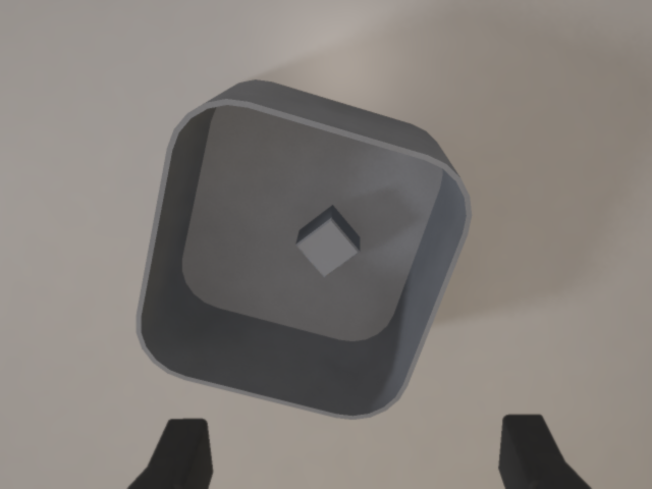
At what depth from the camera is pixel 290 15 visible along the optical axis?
25.2 centimetres

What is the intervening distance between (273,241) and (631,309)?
7.31 inches

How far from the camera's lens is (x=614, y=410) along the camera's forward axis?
0.319 meters

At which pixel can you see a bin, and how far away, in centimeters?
(251,268), 29.3 centimeters

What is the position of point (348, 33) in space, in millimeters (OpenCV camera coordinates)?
(10, -92, 254)

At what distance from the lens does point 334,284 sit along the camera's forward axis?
0.295 metres

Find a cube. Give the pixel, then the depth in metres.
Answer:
(328, 241), 0.264 metres

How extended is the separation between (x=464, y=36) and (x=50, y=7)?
178 mm

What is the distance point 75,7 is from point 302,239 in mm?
139

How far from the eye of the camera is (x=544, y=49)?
0.828 feet

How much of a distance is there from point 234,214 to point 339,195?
5.1cm

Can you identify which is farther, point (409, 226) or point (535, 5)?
point (409, 226)

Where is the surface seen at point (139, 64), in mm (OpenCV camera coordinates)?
(-83, -80, 263)

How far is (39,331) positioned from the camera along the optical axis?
31.5 centimetres

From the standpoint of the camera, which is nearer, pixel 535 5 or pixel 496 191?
pixel 535 5

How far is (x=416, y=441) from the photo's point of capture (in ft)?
1.089

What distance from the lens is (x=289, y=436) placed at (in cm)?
33.4

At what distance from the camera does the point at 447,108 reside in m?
0.263

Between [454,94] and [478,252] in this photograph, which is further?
[478,252]
